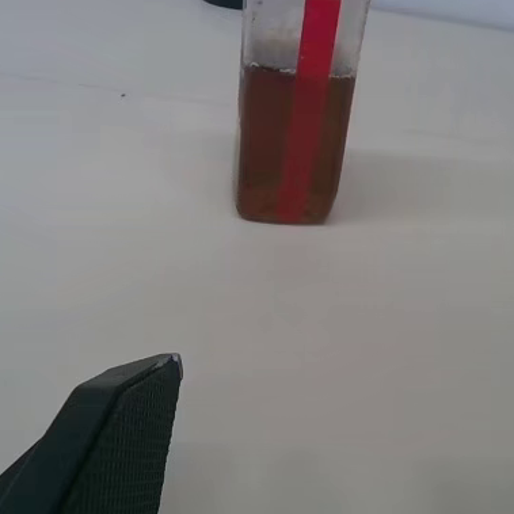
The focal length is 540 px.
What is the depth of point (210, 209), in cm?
23.1
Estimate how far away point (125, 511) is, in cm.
7.3
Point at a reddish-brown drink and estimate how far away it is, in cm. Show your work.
Pixel: (270, 151)
Opposite edges: (239, 105), (350, 111)
Size in pixels = √((350 - 239)² + (111 - 105)²) = 111 px
Physical size ≈ 4.2 cm
Distance = focal length · physical size / size in pixels = 540 · 4.2 / 111 = 20.4 cm
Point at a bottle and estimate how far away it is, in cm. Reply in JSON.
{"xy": [297, 106], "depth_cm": 19.9}
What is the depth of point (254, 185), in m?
0.215
